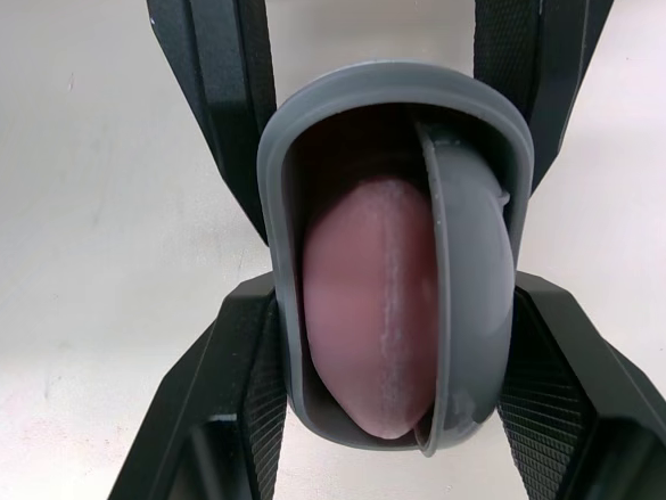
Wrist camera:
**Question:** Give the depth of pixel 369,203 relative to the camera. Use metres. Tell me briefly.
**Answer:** The distance from the camera to pixel 369,203 is 0.061 m.

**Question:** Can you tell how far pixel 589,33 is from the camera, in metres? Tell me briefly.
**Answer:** Pixel 589,33 has a depth from the camera of 0.067 m.

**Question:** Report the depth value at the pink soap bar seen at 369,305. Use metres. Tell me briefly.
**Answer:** The distance from the camera to the pink soap bar seen at 369,305 is 0.060 m.

